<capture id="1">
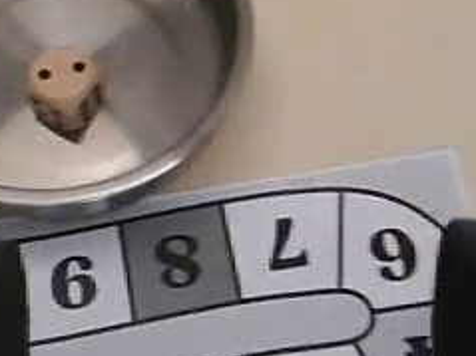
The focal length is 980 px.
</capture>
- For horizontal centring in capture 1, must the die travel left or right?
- Right
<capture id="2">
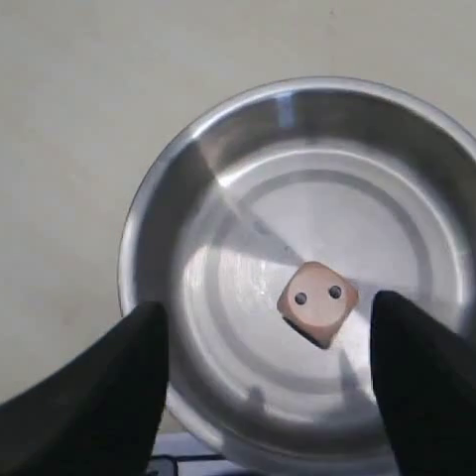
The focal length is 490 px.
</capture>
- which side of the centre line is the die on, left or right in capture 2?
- Right
